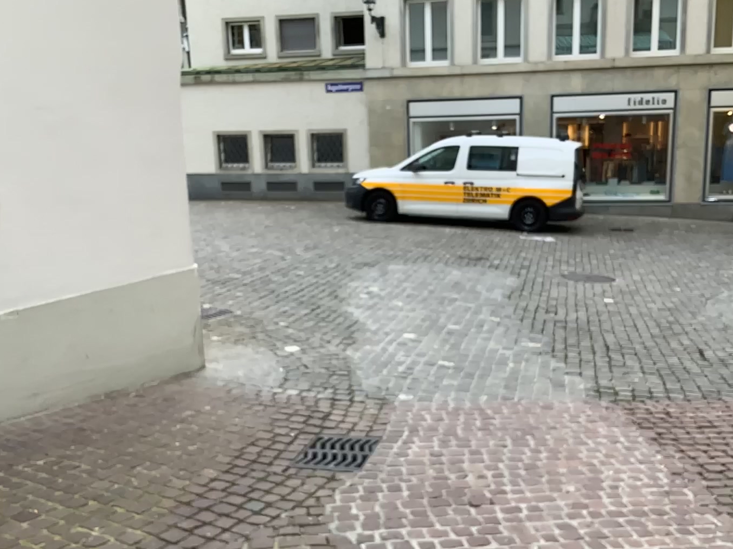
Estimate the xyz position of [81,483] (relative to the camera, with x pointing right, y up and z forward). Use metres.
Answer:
(-1.37, -1.01, 4.18)

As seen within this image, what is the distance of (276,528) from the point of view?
3704 millimetres

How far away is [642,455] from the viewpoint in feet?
15.4

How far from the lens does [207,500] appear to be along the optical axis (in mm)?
4013

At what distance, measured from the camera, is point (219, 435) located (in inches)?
195

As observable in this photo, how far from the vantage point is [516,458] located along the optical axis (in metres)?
4.61

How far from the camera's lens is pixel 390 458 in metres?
4.60

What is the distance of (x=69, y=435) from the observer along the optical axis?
4921 millimetres

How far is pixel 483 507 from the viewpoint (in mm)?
3935

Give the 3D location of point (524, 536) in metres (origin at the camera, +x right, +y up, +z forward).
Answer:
(0.67, -1.11, 3.63)

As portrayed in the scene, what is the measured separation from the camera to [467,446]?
4814 millimetres
